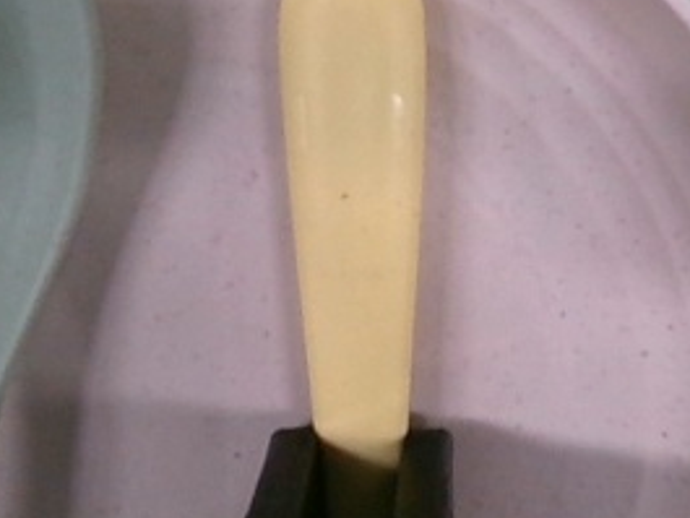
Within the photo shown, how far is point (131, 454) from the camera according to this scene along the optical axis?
0.565 ft

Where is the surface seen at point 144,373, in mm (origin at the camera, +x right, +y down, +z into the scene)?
(-32, 18, 170)

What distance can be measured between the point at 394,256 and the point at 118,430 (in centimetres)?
5.5

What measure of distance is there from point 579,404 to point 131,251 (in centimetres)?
7.6

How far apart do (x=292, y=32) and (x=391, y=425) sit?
0.061 m

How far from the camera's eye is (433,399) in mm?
165

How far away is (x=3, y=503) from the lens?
0.576 feet

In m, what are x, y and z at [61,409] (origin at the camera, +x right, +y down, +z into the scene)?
(-0.045, 0.024, 0.172)

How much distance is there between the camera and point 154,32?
158 millimetres

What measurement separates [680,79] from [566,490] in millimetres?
69

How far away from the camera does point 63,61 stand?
0.484 feet

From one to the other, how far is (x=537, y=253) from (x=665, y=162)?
0.081 ft

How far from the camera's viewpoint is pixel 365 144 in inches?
5.90

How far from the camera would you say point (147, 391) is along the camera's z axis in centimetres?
17.0

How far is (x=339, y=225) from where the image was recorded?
0.500 ft

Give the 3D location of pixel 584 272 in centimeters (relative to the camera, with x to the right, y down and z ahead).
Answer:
(3.8, 0.2, 15.9)

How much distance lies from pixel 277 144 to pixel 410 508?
5.8cm

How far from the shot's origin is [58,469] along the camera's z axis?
0.570ft
